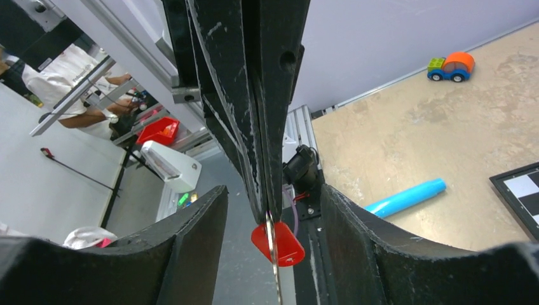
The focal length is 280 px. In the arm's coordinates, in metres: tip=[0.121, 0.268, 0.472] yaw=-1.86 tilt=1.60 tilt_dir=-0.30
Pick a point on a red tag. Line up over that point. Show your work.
Red tag: at (290, 251)
Where the gripper would land: (271, 205)
Gap right in the picture ~ -0.004 m
Gap up in the picture ~ -0.011 m
Picture right, in the arm's axes = (cos(yaw), sin(yaw)) = (cos(-1.86), sin(-1.86)) = (-0.285, -0.958)
Picture up, in the arm's axes = (-sin(yaw), cos(yaw)) = (0.958, -0.285)
Move = gap right * picture right + gap up * picture up = -0.004 * (-0.285, -0.958) + (-0.011) * (0.958, -0.285) = (-0.009, 0.007) m
Goal = tip + move = (0.121, 0.268) + (-0.009, 0.007) = (0.112, 0.275) m
Length of the move = sqrt((-0.009)**2 + 0.007**2) = 0.011 m
Lined up before the move (within 0.02 m)? 0.011 < 0.02, so yes
